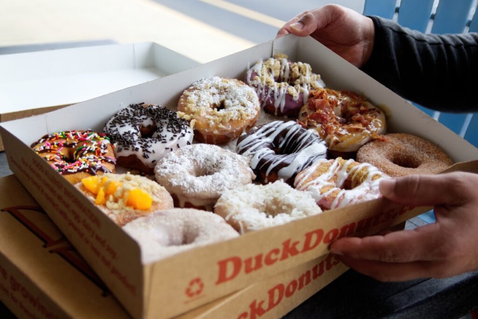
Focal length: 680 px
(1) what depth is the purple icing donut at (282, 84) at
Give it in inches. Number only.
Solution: 28.9
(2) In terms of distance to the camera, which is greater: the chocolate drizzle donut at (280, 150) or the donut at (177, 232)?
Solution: chocolate drizzle donut
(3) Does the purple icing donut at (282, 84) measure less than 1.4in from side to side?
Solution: no
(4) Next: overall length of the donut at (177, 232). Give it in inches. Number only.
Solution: 2.9
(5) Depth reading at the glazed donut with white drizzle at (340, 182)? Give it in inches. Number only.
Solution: 23.6
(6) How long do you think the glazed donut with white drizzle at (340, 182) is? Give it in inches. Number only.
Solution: 3.3
